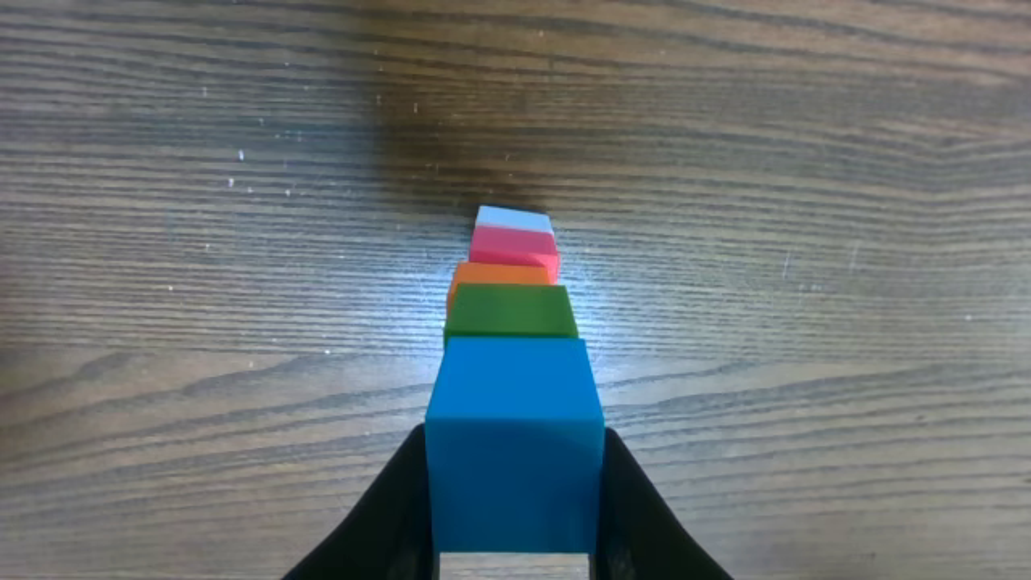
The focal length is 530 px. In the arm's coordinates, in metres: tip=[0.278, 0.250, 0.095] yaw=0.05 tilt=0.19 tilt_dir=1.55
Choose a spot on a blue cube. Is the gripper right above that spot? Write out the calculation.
Blue cube: at (516, 422)
Going straight down, the gripper lands at: (514, 457)
Error right in the picture ≈ 0.000 m
Error up in the picture ≈ 0.019 m
Picture right, in the arm's axes = (cos(yaw), sin(yaw)) = (cos(0.05), sin(0.05)) = (0.999, 0.050)
Picture up, in the arm's axes = (-sin(yaw), cos(yaw)) = (-0.050, 0.999)
Move = error right * picture right + error up * picture up = 0.000 * (0.999, 0.050) + 0.019 * (-0.050, 0.999) = (-0.001, 0.019) m
New position = tip + move = (0.278, 0.250) + (-0.001, 0.019) = (0.277, 0.269) m
Distance to move = sqrt((-0.001)^2 + 0.019^2) = 0.019 m
Lined up (within 0.02 m)? 0.019 < 0.02, so yes
